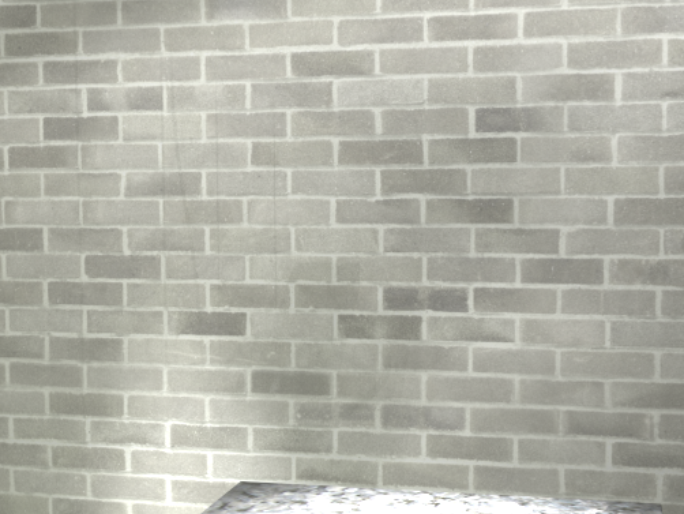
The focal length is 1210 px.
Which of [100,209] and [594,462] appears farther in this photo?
[100,209]

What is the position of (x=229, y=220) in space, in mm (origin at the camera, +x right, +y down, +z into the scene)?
(-344, -112, 3687)

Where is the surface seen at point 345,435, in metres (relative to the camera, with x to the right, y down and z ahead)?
(0.01, 0.54, 3.65)

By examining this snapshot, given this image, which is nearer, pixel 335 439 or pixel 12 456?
pixel 335 439

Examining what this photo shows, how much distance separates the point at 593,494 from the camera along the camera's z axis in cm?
350

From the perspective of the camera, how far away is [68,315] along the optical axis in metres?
3.83

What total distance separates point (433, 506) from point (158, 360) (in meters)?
1.53

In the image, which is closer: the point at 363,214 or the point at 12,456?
the point at 363,214

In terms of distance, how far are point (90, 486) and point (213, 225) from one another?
36.9 inches

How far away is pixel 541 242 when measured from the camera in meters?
3.49

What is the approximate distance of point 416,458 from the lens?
3607 mm

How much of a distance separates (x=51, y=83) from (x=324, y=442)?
4.63 ft

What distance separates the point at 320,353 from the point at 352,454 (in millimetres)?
319

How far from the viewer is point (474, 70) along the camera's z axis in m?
3.50

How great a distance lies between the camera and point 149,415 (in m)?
3.79

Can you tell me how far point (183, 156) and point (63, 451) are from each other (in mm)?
1033

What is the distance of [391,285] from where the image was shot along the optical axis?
359 centimetres

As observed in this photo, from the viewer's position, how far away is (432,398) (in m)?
3.58

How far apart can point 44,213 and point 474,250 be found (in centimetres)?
137

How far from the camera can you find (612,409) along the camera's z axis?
3.47m

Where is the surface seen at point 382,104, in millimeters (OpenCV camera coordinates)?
(118, -448, 3562)
